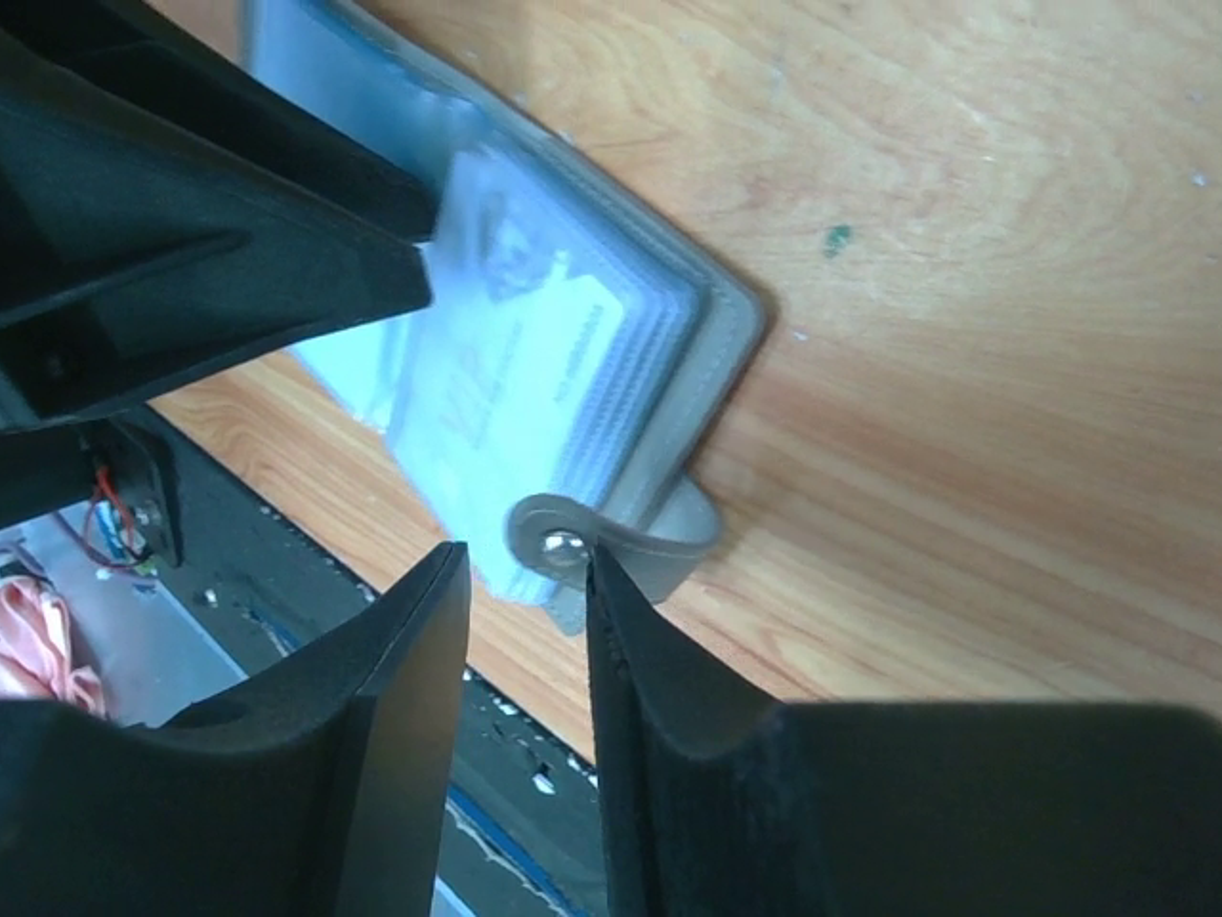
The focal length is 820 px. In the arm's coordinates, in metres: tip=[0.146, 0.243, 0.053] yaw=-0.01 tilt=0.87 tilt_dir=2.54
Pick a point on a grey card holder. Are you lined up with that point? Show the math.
Grey card holder: pixel (327, 56)
Where the gripper would land if lowered straight down: (530, 556)
Gap right in the image ≈ -0.088 m
Gap up in the image ≈ 0.085 m
Image right, in the arm's axes = (cos(yaw), sin(yaw)) = (cos(-0.01), sin(-0.01)) = (1.000, -0.010)
Image up, in the arm's axes = (-sin(yaw), cos(yaw)) = (0.010, 1.000)
Move = gap right × image right + gap up × image up = -0.088 × (1.000, -0.010) + 0.085 × (0.010, 1.000) = (-0.087, 0.086) m
New position = tip + move = (0.146, 0.243) + (-0.087, 0.086) = (0.059, 0.329) m
Length of the move = √((-0.087)² + 0.086²) = 0.122 m
Lined up (within 0.02 m)? 0.122 ≥ 0.02, so no
